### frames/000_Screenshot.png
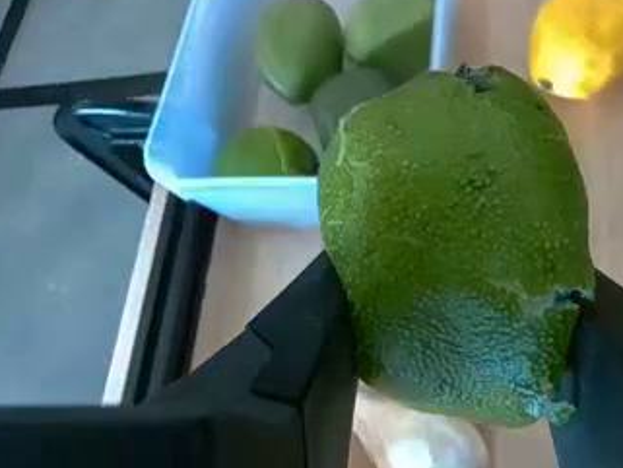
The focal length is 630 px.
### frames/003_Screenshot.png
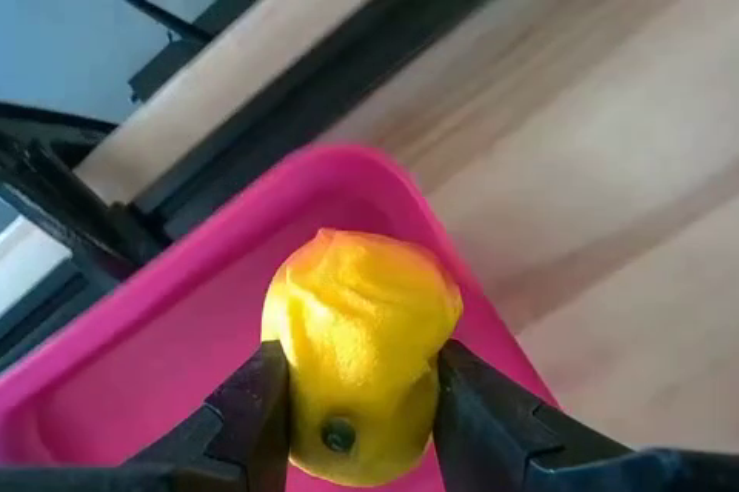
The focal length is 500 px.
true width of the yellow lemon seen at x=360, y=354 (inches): 1.4
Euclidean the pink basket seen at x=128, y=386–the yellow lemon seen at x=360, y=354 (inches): 5.2
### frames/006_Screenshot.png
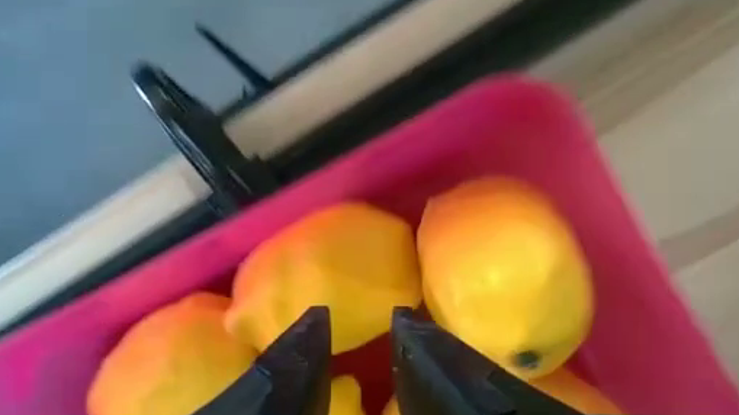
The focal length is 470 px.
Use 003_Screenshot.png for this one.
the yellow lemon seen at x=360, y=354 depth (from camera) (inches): 3.5
